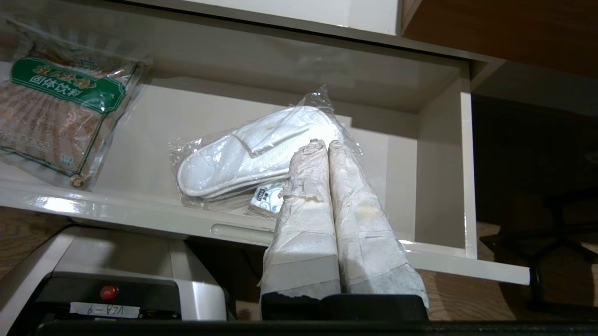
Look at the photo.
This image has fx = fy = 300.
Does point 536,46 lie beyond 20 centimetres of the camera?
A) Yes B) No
A
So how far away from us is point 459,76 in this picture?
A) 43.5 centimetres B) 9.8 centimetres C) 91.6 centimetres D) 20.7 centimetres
A
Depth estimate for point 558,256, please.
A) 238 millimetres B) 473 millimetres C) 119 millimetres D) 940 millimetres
D
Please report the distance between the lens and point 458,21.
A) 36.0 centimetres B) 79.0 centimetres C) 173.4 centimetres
A
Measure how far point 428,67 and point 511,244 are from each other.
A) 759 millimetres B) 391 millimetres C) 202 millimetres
A
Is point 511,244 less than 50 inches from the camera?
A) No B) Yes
B
